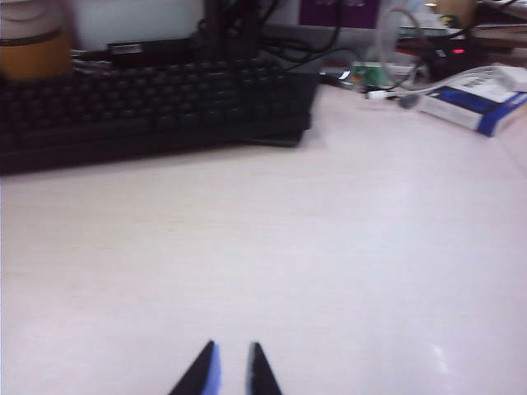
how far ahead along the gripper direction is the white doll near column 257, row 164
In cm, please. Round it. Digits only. No white doll in this image
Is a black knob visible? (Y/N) N
